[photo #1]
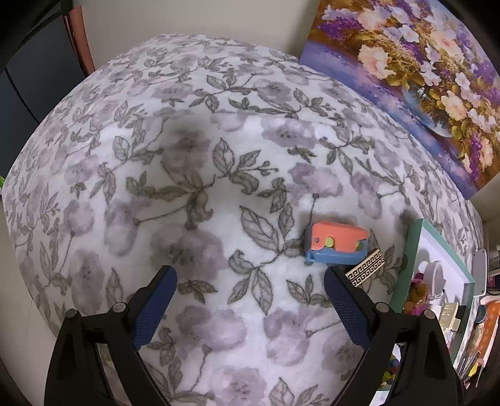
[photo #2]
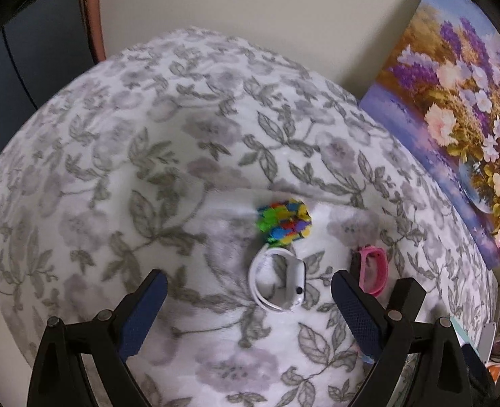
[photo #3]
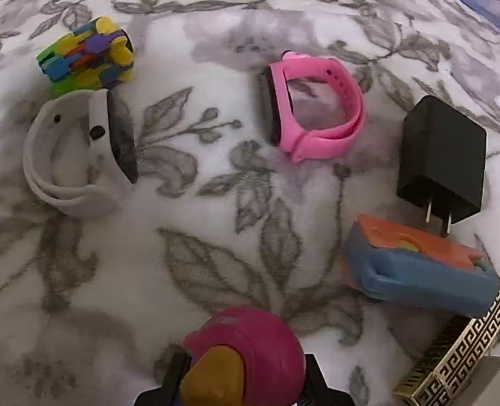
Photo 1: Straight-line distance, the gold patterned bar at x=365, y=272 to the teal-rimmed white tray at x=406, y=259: 8 cm.
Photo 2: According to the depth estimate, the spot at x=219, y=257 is 18 cm from the camera.
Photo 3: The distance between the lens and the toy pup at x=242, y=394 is 8 cm.
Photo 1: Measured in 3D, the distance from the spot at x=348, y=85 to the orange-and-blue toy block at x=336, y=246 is 37 cm.
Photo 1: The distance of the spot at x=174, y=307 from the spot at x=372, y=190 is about 28 cm.
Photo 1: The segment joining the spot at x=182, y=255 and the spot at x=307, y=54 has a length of 46 cm.
